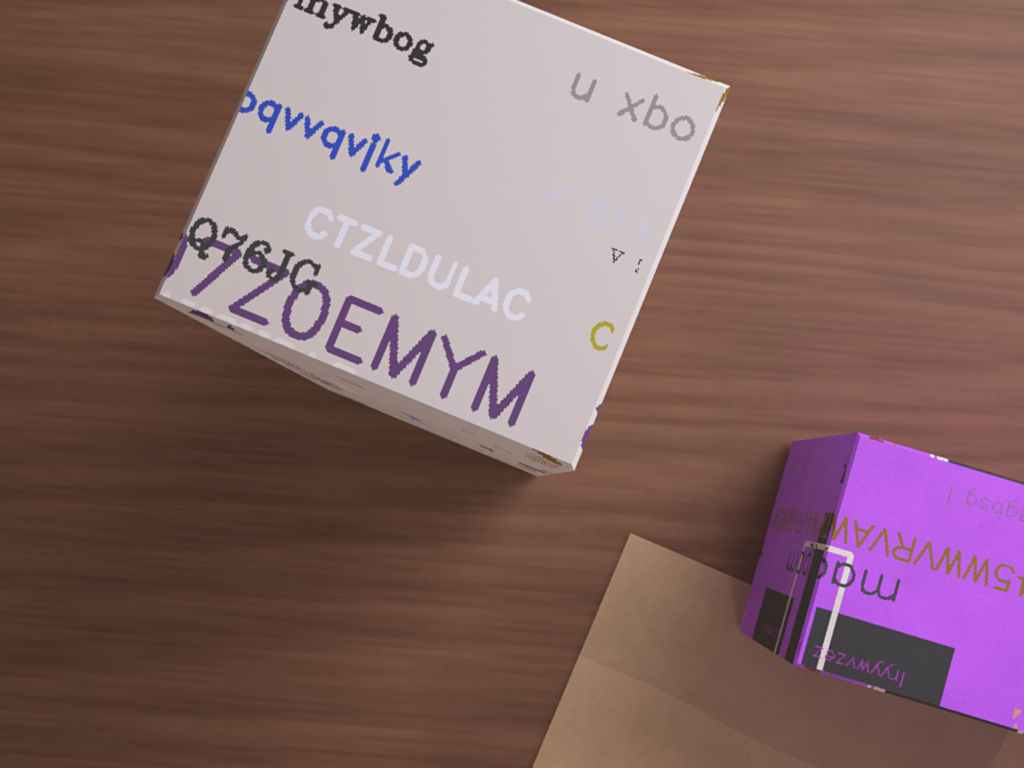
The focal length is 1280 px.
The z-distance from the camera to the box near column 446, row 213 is 0.206 m.
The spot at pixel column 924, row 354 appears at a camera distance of 0.416 m.
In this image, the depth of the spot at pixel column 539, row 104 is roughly 0.208 m.
